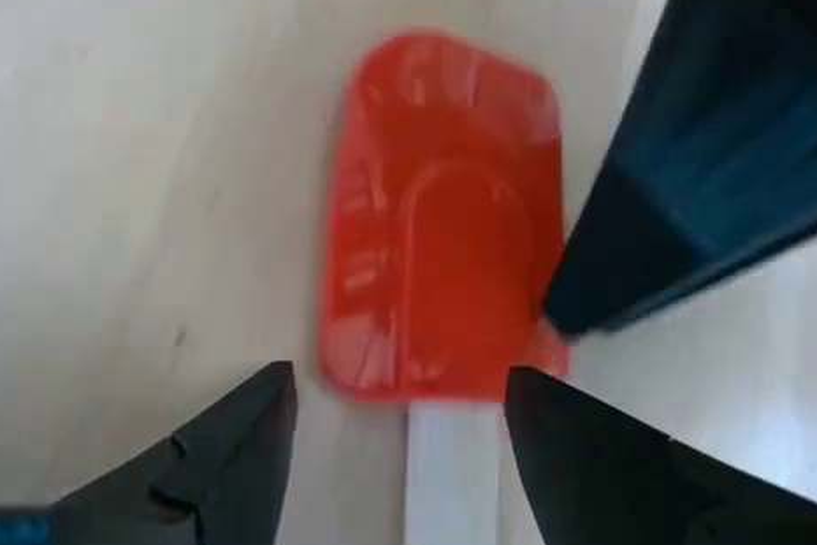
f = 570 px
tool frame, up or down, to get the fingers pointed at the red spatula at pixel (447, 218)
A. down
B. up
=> B. up
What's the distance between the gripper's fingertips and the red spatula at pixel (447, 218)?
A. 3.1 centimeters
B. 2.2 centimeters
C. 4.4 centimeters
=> C. 4.4 centimeters
